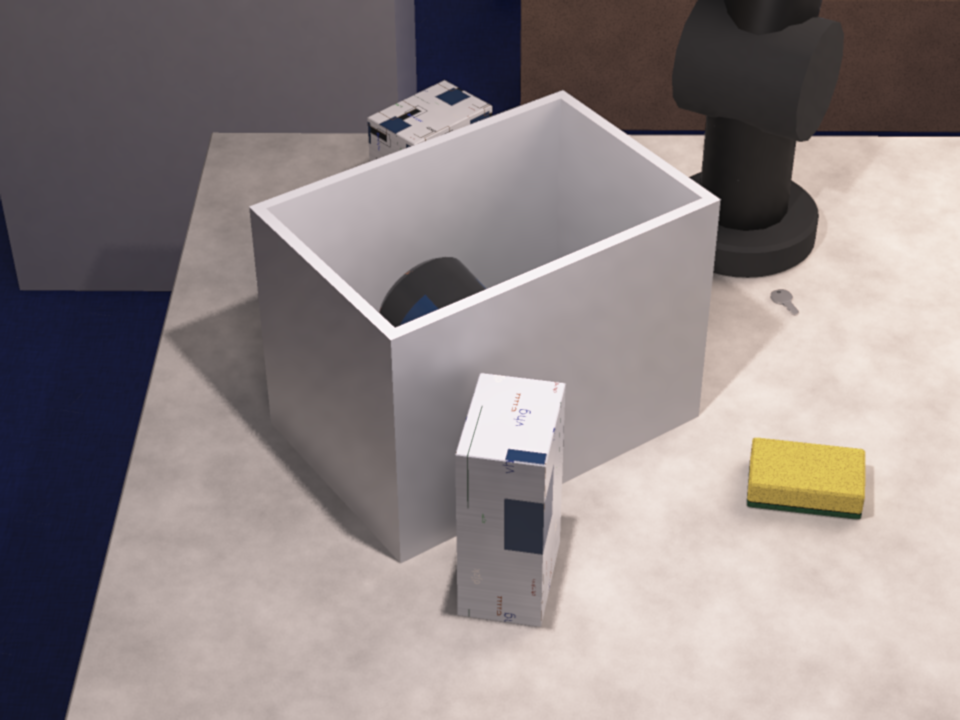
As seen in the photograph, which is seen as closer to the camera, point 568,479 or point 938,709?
point 938,709

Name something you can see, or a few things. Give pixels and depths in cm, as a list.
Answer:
- sponge (806, 478): 140.5 cm
- box (509, 498): 124.1 cm

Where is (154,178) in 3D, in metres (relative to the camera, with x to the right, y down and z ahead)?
(-0.512, -0.285, 2.798)

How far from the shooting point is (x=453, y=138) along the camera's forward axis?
56.41 inches

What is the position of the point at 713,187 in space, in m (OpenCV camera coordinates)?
(0.216, -0.159, 1.642)

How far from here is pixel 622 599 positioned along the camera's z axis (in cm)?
134.0

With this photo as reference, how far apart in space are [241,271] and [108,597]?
419 millimetres

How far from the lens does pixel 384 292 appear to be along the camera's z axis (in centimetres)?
148.0

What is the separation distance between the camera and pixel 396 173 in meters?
1.42

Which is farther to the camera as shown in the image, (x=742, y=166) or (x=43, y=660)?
(x=43, y=660)

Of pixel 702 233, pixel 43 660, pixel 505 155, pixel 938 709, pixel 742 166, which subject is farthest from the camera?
pixel 43 660

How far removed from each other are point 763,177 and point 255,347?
19.06 inches

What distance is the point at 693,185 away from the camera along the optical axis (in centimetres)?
137.9

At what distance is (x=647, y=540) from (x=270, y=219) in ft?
1.26

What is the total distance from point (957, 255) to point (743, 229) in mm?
210

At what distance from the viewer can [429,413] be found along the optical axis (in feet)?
4.25

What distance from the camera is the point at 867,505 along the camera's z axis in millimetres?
1418

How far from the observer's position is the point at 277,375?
1.44 metres
